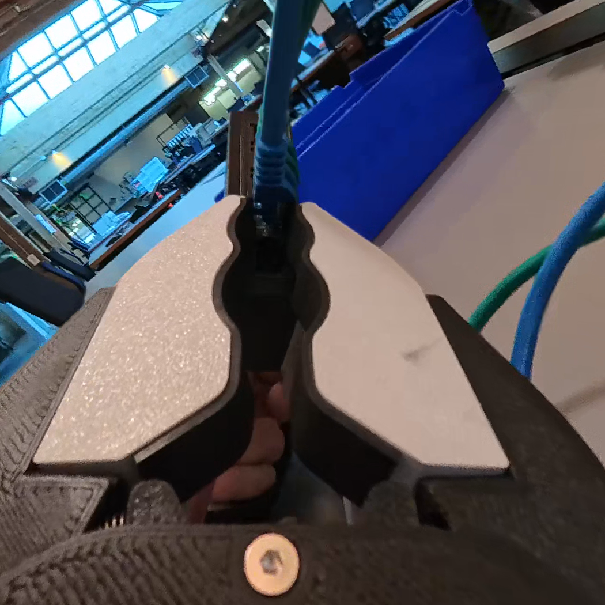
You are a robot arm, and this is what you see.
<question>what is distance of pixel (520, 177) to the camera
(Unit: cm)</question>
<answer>Roughly 33.5 cm</answer>
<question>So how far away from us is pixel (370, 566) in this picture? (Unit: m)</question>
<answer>Roughly 0.055 m</answer>
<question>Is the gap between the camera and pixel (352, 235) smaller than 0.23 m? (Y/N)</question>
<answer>Y</answer>
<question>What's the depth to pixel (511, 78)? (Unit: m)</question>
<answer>Roughly 0.498 m</answer>
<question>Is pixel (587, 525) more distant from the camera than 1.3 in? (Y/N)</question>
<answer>Y</answer>
